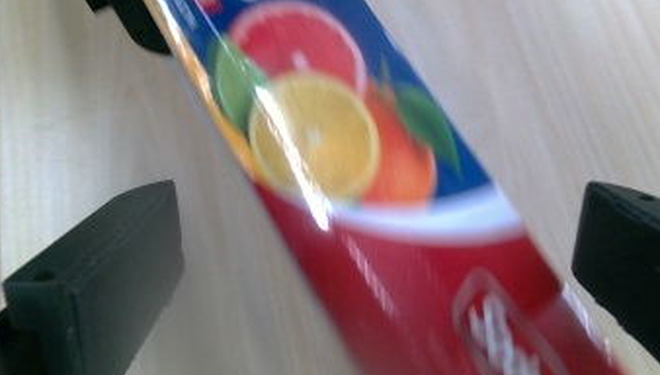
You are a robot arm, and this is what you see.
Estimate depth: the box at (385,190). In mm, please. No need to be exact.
95 millimetres

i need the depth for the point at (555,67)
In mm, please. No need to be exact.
233 millimetres

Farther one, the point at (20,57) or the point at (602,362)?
the point at (20,57)

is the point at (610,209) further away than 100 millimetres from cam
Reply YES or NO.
NO

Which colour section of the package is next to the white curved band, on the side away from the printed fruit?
The red section

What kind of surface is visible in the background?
The background is a light-coloured surface with a wood-grain appearance.

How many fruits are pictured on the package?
Three fruits

